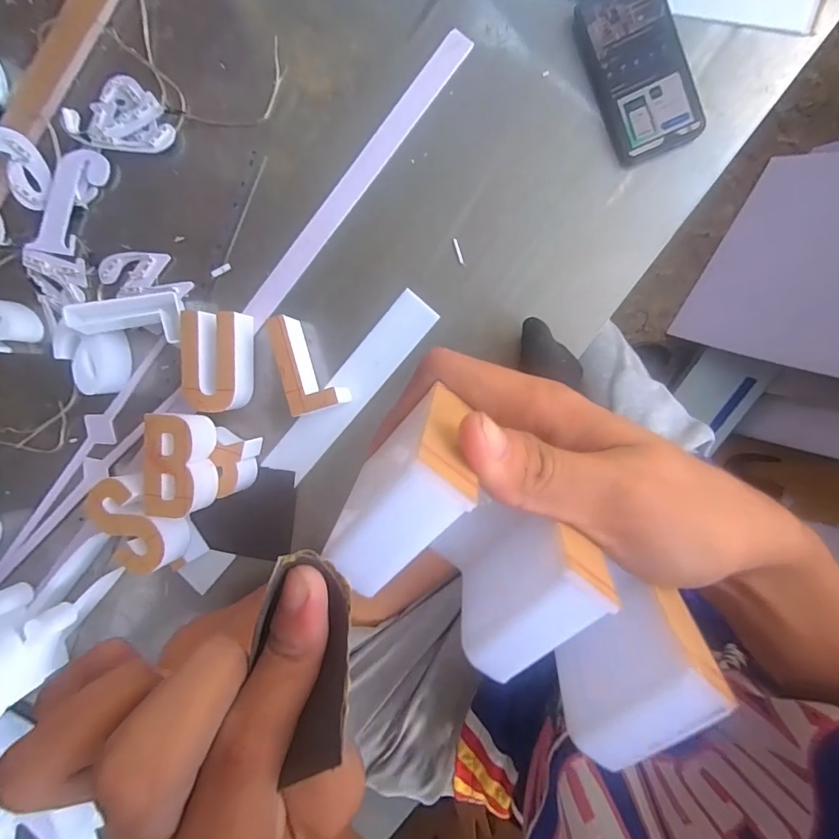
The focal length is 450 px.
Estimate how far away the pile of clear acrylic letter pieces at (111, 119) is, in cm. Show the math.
Opposite edges: (61, 126), (174, 126)
True span ~ 13.0 cm
Apparent span = 174 - 61 = 113 px
Depth = focal length * true span / apparent span = 450 * 13.0 / 113 = 51.8 cm
